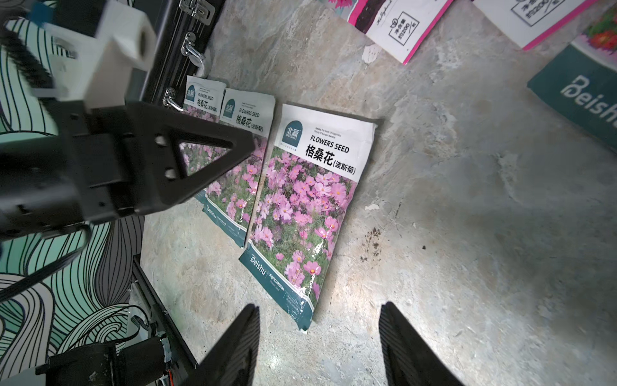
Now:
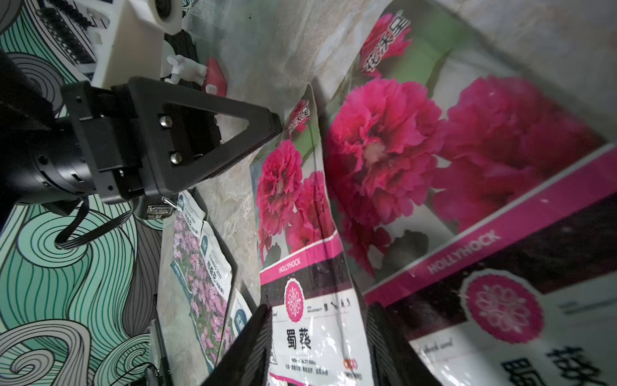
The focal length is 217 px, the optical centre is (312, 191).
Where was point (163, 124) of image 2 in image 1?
moved
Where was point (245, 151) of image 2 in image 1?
moved
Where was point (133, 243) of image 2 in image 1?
hidden
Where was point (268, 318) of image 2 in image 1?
on the gripper
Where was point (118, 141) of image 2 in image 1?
moved
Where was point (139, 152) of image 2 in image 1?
moved
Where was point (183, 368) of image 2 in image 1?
[192, 283]
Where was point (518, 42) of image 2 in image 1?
out of view
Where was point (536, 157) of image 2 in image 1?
out of view
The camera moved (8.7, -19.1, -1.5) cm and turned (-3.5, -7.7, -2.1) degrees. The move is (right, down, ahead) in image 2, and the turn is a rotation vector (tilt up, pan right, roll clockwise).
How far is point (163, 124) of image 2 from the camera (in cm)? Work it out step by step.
Match in image 1: it moved, so can't triangulate
Depth ~ 13.2 cm
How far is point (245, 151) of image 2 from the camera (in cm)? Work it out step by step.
Match in image 1: it moved, so can't triangulate
Depth ~ 15.0 cm
